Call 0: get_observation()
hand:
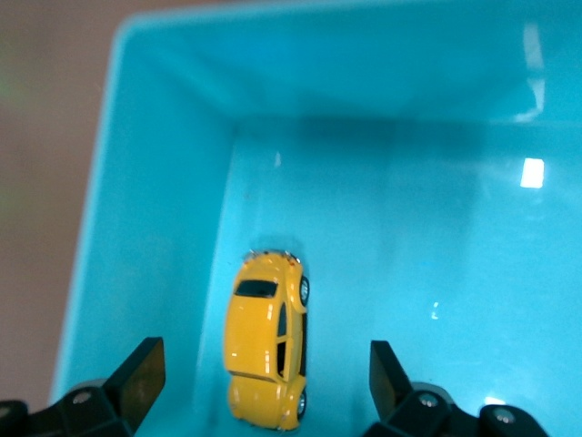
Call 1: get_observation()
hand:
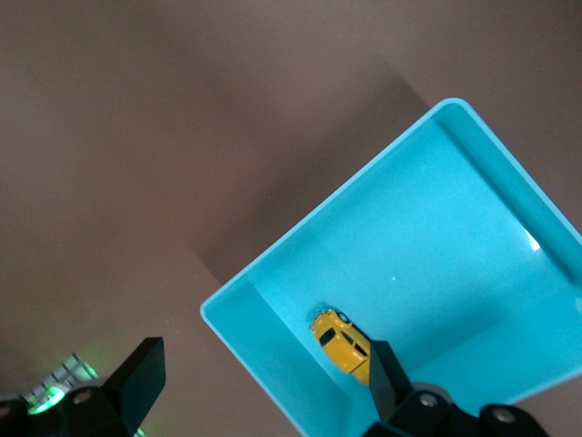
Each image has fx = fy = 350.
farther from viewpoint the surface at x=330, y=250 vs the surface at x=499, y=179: surface at x=330, y=250
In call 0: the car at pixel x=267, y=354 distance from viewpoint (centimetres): 20
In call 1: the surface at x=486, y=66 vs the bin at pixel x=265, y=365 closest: surface at x=486, y=66
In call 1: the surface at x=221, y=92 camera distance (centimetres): 41
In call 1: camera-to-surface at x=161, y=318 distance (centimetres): 52
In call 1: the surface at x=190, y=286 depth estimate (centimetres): 49
